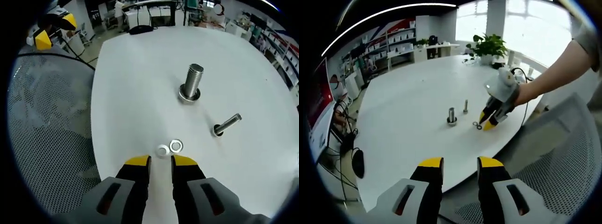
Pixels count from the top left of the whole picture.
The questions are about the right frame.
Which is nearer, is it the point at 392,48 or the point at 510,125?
the point at 510,125

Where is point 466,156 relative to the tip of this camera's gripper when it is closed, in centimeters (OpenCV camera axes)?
(2.5, 7.5, 14.2)

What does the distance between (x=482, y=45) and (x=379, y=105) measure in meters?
0.992

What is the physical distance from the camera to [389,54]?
6.035ft

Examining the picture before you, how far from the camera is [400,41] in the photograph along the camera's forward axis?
315.8 cm

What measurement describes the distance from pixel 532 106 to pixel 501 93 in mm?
403

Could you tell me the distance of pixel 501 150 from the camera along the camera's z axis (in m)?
0.280

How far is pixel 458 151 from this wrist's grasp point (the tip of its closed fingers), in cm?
16.6

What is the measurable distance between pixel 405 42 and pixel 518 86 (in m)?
5.424

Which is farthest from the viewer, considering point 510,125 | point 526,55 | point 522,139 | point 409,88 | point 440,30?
point 440,30

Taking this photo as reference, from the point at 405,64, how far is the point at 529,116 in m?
4.666

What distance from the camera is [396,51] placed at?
341.6 centimetres

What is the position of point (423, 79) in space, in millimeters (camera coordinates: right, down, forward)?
(-240, -240, 627)

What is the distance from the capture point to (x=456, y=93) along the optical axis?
495 millimetres

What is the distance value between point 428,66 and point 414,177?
38.65 inches

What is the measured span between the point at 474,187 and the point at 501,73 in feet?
0.936

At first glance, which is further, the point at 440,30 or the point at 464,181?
the point at 440,30

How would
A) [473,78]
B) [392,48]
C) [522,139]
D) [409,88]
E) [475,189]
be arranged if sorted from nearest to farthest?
[475,189] < [522,139] < [409,88] < [473,78] < [392,48]

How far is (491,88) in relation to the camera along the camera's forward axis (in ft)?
0.742

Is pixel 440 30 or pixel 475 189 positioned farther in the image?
pixel 440 30

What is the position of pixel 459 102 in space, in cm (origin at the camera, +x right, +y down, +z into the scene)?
(0.6, -5.1, 44.5)

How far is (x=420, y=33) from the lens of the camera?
3.454 meters

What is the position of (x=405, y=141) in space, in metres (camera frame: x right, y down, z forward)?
(-0.176, 0.094, 0.291)

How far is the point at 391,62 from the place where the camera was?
11.795 feet

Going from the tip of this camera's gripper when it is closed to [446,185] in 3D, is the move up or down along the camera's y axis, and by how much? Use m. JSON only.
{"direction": "down", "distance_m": 0.135}

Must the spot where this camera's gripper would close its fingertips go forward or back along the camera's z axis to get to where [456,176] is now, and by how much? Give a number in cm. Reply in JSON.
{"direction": "forward", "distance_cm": 10.0}

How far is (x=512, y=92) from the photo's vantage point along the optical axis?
21.5cm
